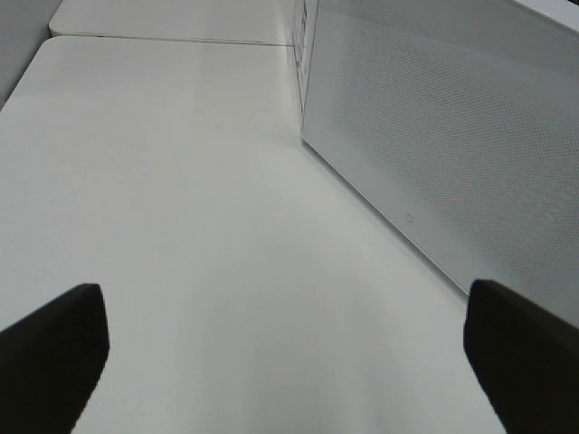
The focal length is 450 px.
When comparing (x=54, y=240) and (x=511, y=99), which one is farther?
(x=54, y=240)

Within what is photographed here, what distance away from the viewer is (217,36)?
0.68 metres

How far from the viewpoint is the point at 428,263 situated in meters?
0.42

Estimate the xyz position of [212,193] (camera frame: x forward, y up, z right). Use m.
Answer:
(0.463, 0.003, -0.078)

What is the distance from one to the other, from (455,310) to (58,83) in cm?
53.1

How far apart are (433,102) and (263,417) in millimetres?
265

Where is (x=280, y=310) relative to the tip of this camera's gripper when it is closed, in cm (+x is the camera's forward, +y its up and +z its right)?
(25.6, -6.4, -0.6)

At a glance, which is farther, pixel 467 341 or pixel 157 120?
pixel 157 120

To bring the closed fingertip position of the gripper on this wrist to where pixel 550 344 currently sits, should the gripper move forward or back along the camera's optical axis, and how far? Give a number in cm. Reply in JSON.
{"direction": "back", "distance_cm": 3.3}

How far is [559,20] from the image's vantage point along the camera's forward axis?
0.854ft

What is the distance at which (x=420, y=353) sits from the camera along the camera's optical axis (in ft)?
1.19

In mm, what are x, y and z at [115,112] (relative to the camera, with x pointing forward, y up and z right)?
(540, 102, -207)

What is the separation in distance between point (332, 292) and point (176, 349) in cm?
13.8

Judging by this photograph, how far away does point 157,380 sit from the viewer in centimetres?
33.0

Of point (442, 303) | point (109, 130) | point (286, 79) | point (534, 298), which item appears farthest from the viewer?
point (286, 79)

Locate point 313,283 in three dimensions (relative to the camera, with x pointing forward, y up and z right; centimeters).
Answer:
(39.8, -7.7, 2.3)

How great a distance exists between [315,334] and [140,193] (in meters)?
0.23

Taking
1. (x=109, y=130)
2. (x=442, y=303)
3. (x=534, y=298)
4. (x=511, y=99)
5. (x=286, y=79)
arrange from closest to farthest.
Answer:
(x=511, y=99) < (x=534, y=298) < (x=442, y=303) < (x=109, y=130) < (x=286, y=79)

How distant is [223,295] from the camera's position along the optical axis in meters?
0.38

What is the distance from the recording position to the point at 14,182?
45.2 cm

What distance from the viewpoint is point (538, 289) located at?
1.087 feet

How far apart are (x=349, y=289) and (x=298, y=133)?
0.725ft

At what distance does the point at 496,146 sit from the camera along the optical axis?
0.32m

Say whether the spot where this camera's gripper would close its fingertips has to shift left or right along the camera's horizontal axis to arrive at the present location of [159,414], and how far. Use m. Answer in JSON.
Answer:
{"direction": "left", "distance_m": 0.089}

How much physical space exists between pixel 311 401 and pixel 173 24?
1.935 ft

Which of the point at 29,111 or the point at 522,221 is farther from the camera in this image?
the point at 29,111

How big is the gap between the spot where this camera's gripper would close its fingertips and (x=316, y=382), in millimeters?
243
